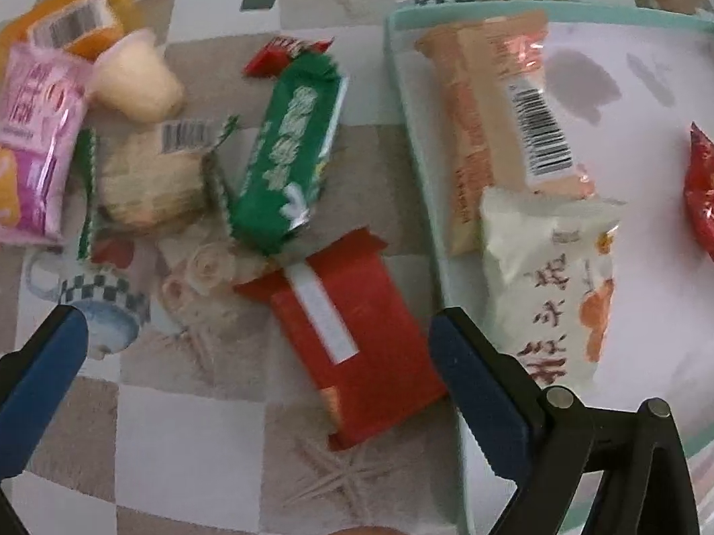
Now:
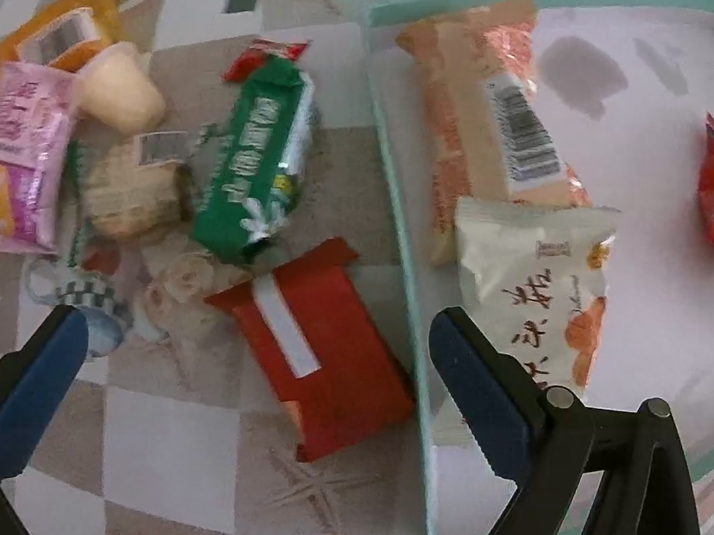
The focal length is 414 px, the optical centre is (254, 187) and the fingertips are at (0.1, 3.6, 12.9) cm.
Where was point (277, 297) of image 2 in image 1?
[315, 283]
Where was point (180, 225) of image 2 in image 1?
[204, 215]
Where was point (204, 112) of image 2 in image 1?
[224, 104]
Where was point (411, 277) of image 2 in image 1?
[443, 262]
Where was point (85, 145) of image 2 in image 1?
[97, 134]
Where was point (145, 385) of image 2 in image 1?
[161, 381]
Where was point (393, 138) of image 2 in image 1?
[420, 134]
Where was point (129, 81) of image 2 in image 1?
[150, 69]
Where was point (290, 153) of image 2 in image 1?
[329, 143]
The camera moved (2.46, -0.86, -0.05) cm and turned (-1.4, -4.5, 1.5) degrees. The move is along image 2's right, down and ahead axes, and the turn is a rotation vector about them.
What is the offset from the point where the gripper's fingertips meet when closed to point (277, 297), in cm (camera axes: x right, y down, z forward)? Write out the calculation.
In image 1: (315, 283)
Lens distortion: small
Corrected for the turn = (315, 283) rotated by (1.4, 4.5, -1.5) degrees = (351, 272)
Parallax in x = 351 - 277 = 74 px
Pixels from centre = 351 - 254 = 97 px
Depth = (focal length × move right - pixels from centre × move ahead) / parallax = (414 × 2.46 - 97 × (-0.05)) / 74 = (1018.44 - (-4.85)) / 74 = 1023.29 / 74 = 13.8 cm
Right of the camera = (x - centre x) × depth / focal length = (277 - 254) × 13.8 / 414 = 0.8 cm
Down from the camera = (y - centre y) × depth / focal length = (297 - 187) × 13.8 / 414 = 3.7 cm
From the fingertips = (right, down, depth) - fingertips = (0.8, 3.7, 13.8) - (0.1, 3.6, 12.9) = (0.7, 0.1, 0.9) cm
Between the fingers? maybe
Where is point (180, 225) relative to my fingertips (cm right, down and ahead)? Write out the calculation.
In image 1: (204, 215)
Lens distortion: small
Corrected for the turn = (204, 215) rotated by (1.4, 4.5, -1.5) degrees = (237, 206)
Parallax in x = 237 - 180 = 57 px
Pixels from centre = 237 - 254 = -17 px
Depth = (focal length × move right - pixels from centre × move ahead) / parallax = (414 × 2.46 - (-17) × (-0.05)) / 57 = (1018.44 - 0.85) / 57 = 1017.59 / 57 = 17.9 cm
Right of the camera = (x - centre x) × depth / focal length = (180 - 254) × 17.9 / 414 = -3.2 cm
Down from the camera = (y - centre y) × depth / focal length = (225 - 187) × 17.9 / 414 = 1.6 cm
From the fingertips = (right, down, depth) - fingertips = (-3.2, 1.6, 17.9) - (0.1, 3.6, 12.9) = (-3.3, -2.0, 5.0) cm
Between the fingers? no
